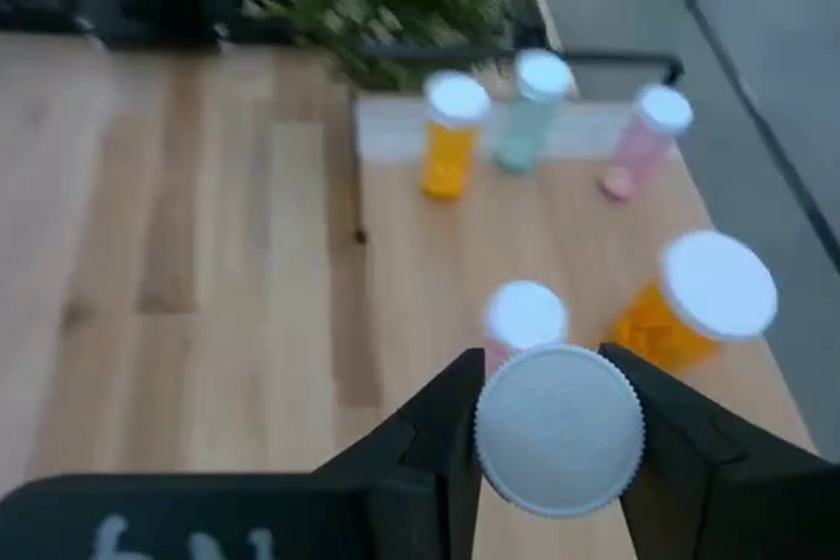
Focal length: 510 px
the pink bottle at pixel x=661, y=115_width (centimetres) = 2.6
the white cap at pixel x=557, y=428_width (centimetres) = 2.6
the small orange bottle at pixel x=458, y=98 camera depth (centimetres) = 21.8
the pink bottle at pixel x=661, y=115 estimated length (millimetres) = 64
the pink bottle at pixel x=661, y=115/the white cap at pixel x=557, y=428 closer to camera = white cap
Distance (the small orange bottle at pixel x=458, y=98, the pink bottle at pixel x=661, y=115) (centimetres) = 10.0
